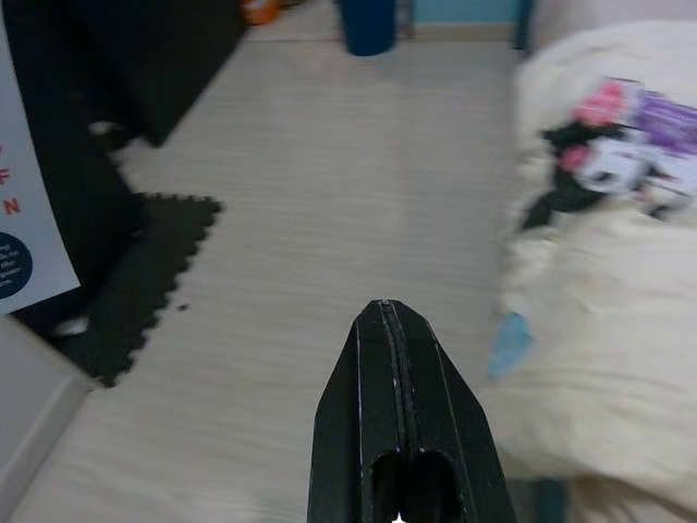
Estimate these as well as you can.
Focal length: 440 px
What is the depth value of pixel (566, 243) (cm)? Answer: Estimated at 47.9 cm.
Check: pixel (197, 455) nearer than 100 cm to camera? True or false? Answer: True.
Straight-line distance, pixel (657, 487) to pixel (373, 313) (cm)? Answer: I'd say 33.5 cm.
